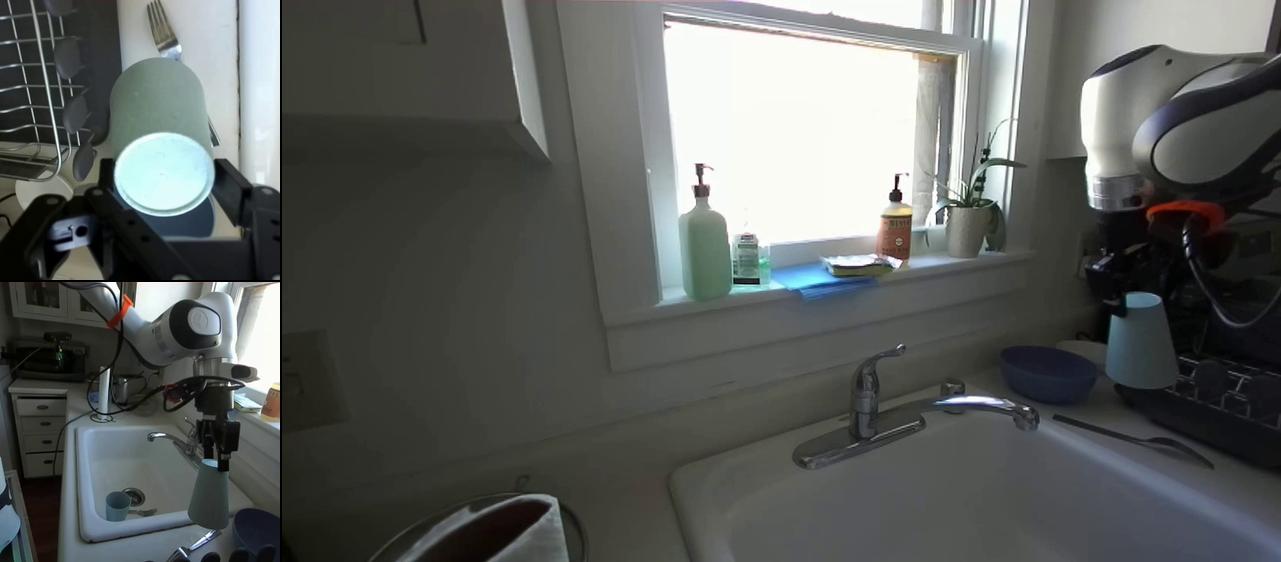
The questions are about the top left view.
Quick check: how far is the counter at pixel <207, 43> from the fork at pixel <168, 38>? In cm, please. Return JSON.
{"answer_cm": 4.7}
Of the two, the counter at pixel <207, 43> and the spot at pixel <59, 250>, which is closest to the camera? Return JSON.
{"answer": "spot at pixel <59, 250>"}
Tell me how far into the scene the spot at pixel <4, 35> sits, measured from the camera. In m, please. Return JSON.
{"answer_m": 0.387}
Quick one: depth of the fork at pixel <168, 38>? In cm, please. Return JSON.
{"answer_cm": 36.4}
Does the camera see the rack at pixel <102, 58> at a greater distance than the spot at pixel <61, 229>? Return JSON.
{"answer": true}
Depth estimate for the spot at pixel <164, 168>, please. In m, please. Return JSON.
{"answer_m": 0.158}
